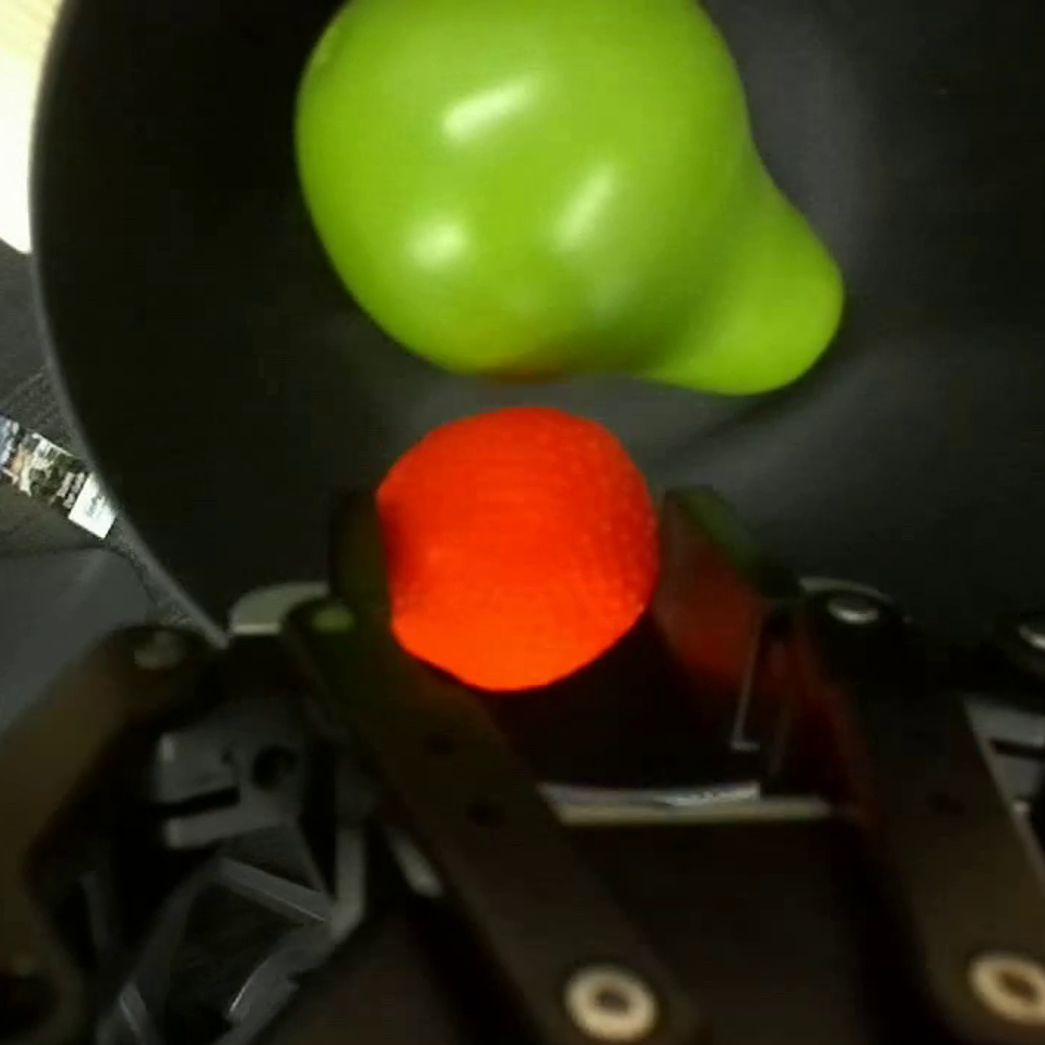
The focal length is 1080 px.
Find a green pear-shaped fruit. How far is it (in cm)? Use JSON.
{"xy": [552, 183], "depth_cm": 14.3}
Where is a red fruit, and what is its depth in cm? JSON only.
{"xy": [520, 549], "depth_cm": 15.9}
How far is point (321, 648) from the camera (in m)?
0.116
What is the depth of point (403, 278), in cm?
15.8
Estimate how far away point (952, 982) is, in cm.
7.2
